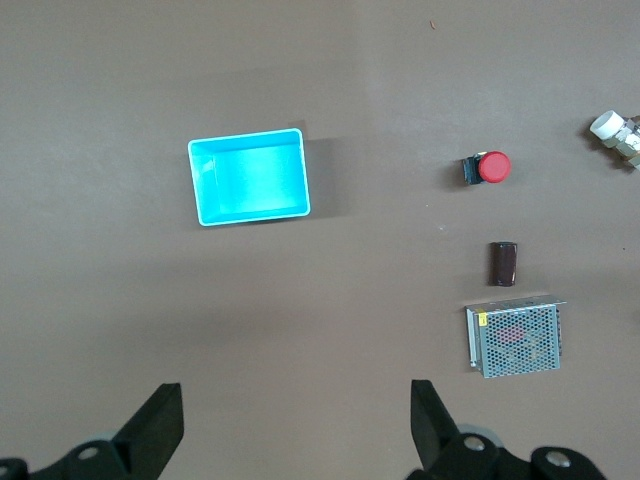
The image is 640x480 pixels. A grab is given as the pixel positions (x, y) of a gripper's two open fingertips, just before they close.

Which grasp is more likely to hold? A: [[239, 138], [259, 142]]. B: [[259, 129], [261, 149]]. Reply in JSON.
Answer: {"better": "B", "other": "too_narrow"}

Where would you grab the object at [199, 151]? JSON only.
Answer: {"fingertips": [[247, 129], [250, 150]]}

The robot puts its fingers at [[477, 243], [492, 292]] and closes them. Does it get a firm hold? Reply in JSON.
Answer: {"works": false, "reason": "slips"}

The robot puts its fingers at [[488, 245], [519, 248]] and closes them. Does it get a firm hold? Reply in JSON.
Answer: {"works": true}

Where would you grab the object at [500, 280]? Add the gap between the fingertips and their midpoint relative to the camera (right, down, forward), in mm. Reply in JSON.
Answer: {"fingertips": [[487, 262], [517, 263]], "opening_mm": 44, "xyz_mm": [260, 27, 561]}

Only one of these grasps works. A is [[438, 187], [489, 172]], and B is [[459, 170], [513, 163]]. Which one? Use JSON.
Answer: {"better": "B", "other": "finger_hits_object"}

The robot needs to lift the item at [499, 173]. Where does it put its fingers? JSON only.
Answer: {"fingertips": [[484, 145], [487, 190]]}

